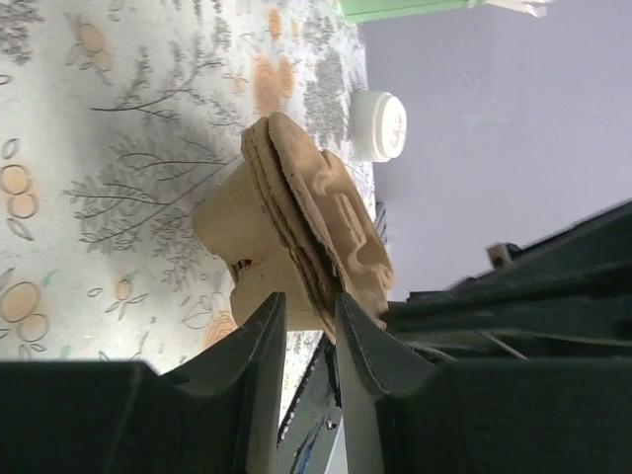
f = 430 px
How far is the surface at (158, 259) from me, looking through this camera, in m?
Approx. 0.188 m.

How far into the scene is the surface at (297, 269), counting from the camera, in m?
Approx. 0.161 m.

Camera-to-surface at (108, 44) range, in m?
Approx. 0.160 m.

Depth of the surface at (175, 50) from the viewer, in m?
Approx. 0.199 m.

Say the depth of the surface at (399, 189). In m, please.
Approx. 0.769 m.

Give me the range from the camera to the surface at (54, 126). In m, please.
Approx. 0.139 m.

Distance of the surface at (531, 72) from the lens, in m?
Approx. 0.625 m.

